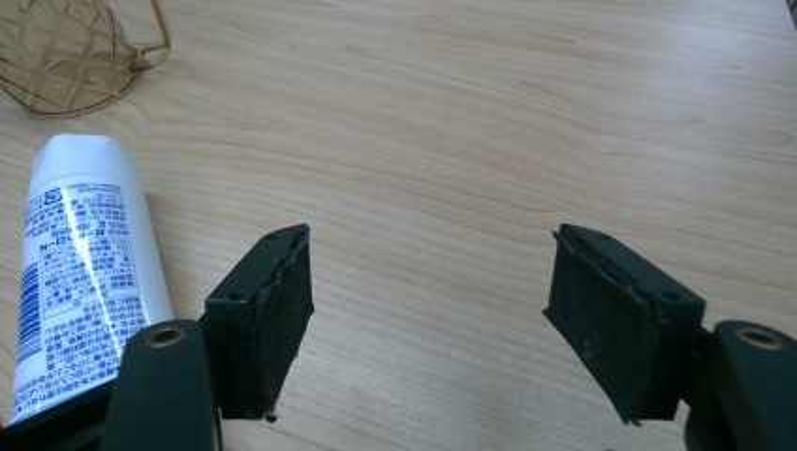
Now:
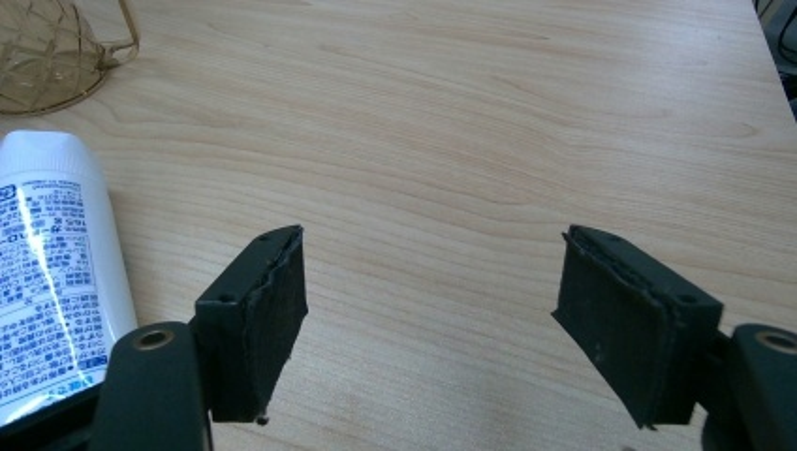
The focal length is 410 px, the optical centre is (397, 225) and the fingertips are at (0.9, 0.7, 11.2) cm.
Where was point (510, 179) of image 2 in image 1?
[540, 186]
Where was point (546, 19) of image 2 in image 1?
[574, 22]
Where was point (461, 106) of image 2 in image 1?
[488, 110]
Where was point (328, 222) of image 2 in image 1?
[357, 227]
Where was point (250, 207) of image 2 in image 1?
[281, 211]
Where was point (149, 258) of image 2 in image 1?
[184, 260]
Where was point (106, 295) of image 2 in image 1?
[147, 297]
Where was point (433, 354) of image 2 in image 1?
[438, 352]
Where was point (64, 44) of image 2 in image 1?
[99, 46]
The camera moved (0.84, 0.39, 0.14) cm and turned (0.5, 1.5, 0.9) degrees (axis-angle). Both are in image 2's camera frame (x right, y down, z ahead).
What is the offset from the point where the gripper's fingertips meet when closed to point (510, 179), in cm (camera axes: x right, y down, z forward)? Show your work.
Match in image 1: (540, 186)
Lens distortion: small
Without the rotation = (540, 186) rotated by (-0.5, -1.5, -0.9) degrees = (527, 188)
Shift in x = 527 − 510 = 17 px
Pixels from centre = 527 − 397 = 130 px
Depth = (focal length × move right − pixels from centre × move ahead) / shift = (410 × 0.84 − 130 × 0.14) / 17 = (344.4 − 18.2) / 17 = 326.2 / 17 = 19.2 cm
Right of the camera = (x − centre x) × depth / focal length = (510 − 397) × 19.2 / 410 = 5.3 cm
Down from the camera = (y − centre y) × depth / focal length = (179 − 225) × 19.2 / 410 = -2.2 cm
From the fingertips = (right, down, depth) − fingertips = (5.3, -2.2, 19.2) − (0.9, 0.7, 11.2) = (4.4, -2.9, 8.0) cm
Would closing now pinch that exact spot? no
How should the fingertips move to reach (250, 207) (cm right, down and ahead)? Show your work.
Match in image 1: (281, 211)
Lens distortion: small
Without the rotation = (281, 211) rotated by (-0.5, -1.5, -0.9) degrees = (269, 216)
Shift in x = 269 − 250 = 19 px
Pixels from centre = 269 − 397 = -128 px
Depth = (focal length × move right − pixels from centre × move ahead) / shift = (410 × 0.84 − (-128) × 0.14) / 19 = (344.4 − (-17.92)) / 19 = 362.32 / 19 = 19.1 cm
Right of the camera = (x − centre x) × depth / focal length = (250 − 397) × 19.1 / 410 = -6.8 cm
Down from the camera = (y − centre y) × depth / focal length = (207 − 225) × 19.1 / 410 = -0.8 cm
From the fingertips = (right, down, depth) − fingertips = (-6.8, -0.8, 19.1) − (0.9, 0.7, 11.2) = (-7.7, -1.5, 7.9) cm
Would closing now pinch that exact spot? no
